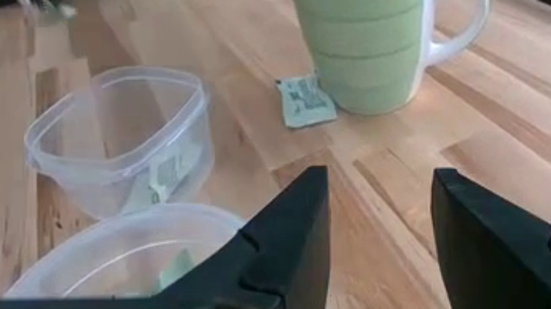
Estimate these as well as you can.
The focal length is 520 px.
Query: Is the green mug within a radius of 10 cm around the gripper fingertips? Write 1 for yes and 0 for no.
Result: 0
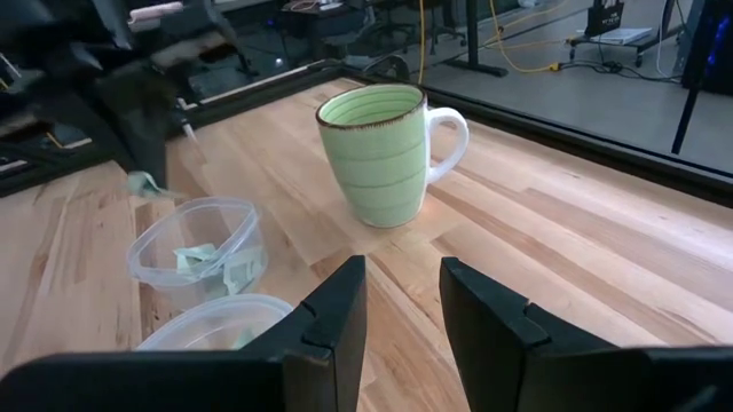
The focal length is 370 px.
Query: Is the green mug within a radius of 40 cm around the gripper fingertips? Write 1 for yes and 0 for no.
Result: 1
